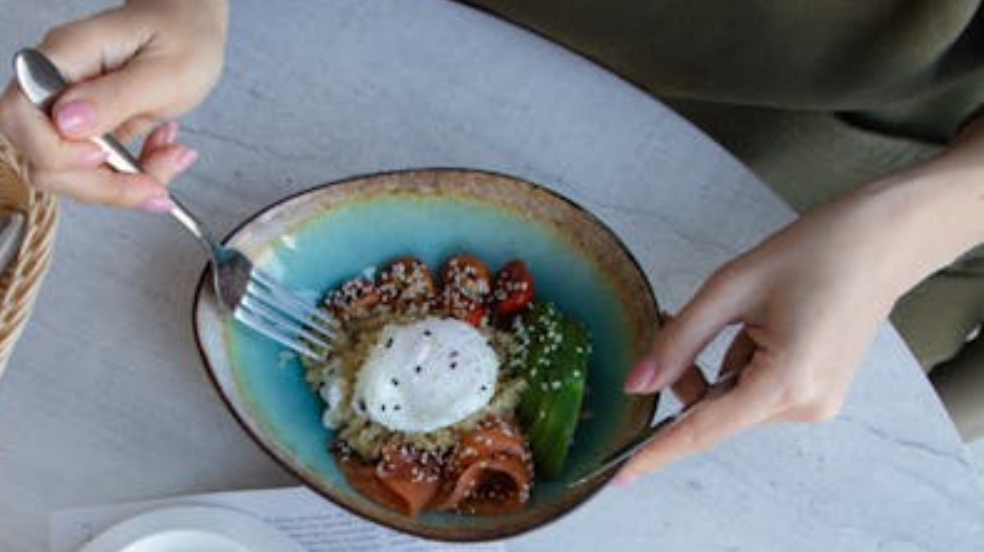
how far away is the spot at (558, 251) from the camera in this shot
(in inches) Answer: It's about 37.4 inches away.
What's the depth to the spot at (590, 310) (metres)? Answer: Around 0.947 metres.
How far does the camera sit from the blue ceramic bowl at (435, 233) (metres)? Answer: About 0.961 metres.
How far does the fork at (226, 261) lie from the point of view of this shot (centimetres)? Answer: That's 92.2 centimetres.
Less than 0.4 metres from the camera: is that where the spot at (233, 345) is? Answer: No
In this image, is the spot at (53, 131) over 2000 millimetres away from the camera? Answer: No
